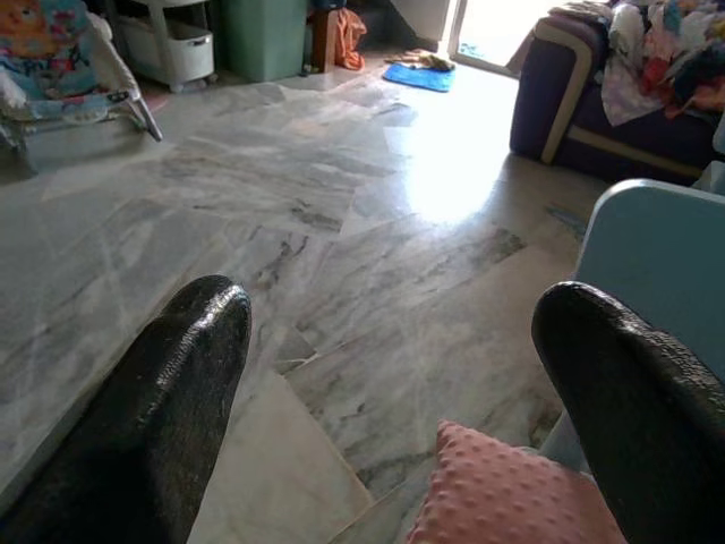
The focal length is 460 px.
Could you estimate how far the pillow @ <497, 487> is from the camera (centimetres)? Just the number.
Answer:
46.3
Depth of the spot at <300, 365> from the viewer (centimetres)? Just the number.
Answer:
99.3
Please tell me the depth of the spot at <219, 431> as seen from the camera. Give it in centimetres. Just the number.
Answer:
8.7
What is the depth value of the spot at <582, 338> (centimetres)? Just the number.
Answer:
8.6
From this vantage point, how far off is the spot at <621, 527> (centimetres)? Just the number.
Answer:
7.7
